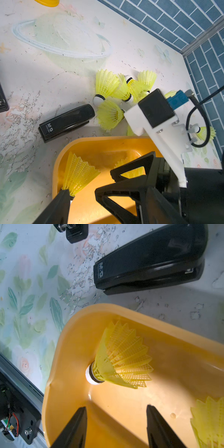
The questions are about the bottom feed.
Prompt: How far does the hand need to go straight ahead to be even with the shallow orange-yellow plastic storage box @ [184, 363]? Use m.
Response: About 0.045m

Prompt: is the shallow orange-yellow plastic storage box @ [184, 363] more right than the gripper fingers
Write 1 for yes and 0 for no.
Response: 1

